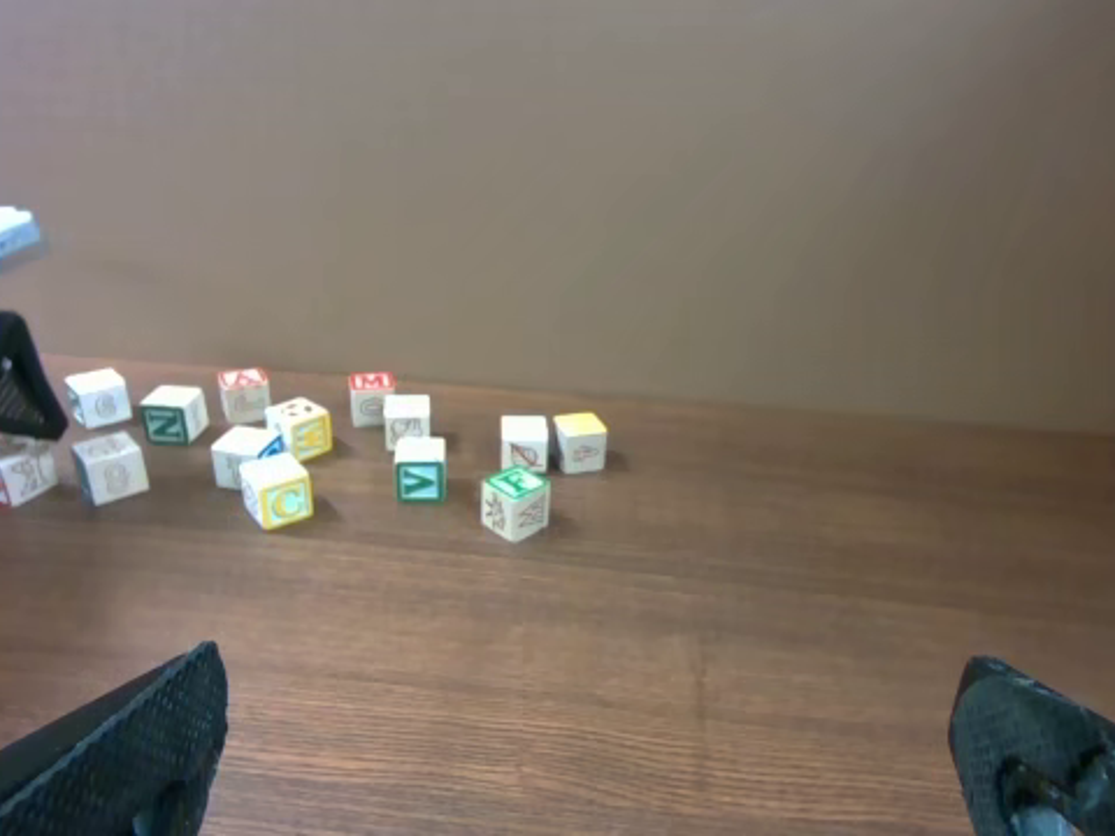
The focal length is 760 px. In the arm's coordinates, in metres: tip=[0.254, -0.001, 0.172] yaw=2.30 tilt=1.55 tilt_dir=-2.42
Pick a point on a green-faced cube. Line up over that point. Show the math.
Green-faced cube: at (419, 451)
Spot straight below the gripper: below the picture
Error right in the picture ~ -0.095 m
Error up in the picture ~ 0.344 m
Picture right, in the arm's axes = (cos(yaw), sin(yaw)) = (cos(2.30), sin(2.30)) = (-0.666, 0.746)
Picture up, in the arm's axes = (-sin(yaw), cos(yaw)) = (-0.746, -0.666)
Move = error right * picture right + error up * picture up = -0.095 * (-0.666, 0.746) + 0.344 * (-0.746, -0.666) = (-0.193, -0.300) m
New position = tip + move = (0.254, -0.001) + (-0.193, -0.300) = (0.061, -0.301) m
Length of the move = sqrt((-0.193)**2 + (-0.300)**2) = 0.357 m
Lined up already (within 0.02 m)? 0.357 >= 0.02, so no
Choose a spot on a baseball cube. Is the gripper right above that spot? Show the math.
Baseball cube: at (516, 491)
Spot straight below the gripper: below the picture
Error right in the picture ~ -0.030 m
Error up in the picture ~ 0.301 m
Picture right, in the arm's axes = (cos(yaw), sin(yaw)) = (cos(2.30), sin(2.30)) = (-0.666, 0.746)
Picture up, in the arm's axes = (-sin(yaw), cos(yaw)) = (-0.746, -0.666)
Move = error right * picture right + error up * picture up = -0.030 * (-0.666, 0.746) + 0.301 * (-0.746, -0.666) = (-0.205, -0.223) m
New position = tip + move = (0.254, -0.001) + (-0.205, -0.223) = (0.049, -0.224) m
Length of the move = sqrt((-0.205)**2 + (-0.223)**2) = 0.303 m
Lined up (within 0.02 m)? 0.303 >= 0.02, so no
